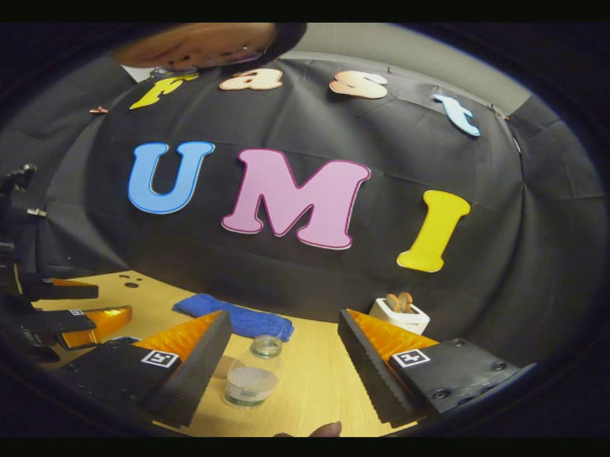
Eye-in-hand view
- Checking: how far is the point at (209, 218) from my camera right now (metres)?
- 0.623 metres.
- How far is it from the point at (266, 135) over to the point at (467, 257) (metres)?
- 0.879 metres.
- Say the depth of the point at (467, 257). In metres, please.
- 0.654 metres.
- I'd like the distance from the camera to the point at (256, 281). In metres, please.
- 0.675 metres.
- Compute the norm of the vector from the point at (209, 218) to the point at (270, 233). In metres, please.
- 0.200 metres.
